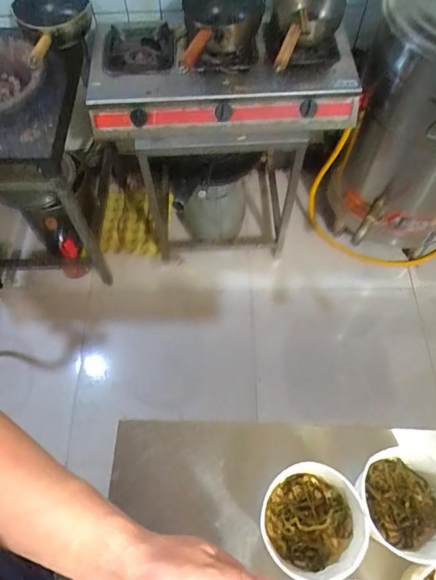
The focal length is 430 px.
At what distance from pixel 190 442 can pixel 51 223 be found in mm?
1029

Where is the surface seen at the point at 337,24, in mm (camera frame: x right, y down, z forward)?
(308, -687, 1101)

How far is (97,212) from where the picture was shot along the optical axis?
1.571 m

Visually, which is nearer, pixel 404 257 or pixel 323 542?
pixel 323 542

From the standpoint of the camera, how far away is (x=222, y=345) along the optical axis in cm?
155.7

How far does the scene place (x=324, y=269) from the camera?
165.3cm

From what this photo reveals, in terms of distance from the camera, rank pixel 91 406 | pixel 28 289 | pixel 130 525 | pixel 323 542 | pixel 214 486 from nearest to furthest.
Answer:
pixel 130 525 < pixel 323 542 < pixel 214 486 < pixel 91 406 < pixel 28 289

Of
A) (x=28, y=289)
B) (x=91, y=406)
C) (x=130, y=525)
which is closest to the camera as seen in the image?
(x=130, y=525)

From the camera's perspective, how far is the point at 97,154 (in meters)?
1.621

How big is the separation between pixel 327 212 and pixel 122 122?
853mm

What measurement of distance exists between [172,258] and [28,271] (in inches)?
20.44

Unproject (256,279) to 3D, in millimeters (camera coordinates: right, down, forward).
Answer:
(148, -39, 1640)

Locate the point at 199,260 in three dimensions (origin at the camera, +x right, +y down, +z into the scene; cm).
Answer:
(-7.3, -11.4, 165.8)

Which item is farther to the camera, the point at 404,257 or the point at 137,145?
the point at 404,257

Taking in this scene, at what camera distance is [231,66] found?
1107 millimetres

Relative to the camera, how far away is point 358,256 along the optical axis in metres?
1.656

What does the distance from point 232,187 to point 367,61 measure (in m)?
0.562

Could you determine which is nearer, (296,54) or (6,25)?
(296,54)

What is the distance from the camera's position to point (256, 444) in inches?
23.92

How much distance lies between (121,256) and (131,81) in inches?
29.20

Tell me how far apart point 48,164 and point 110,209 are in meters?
0.690

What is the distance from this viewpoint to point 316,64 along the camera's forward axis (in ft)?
3.761

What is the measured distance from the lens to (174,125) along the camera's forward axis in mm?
1128
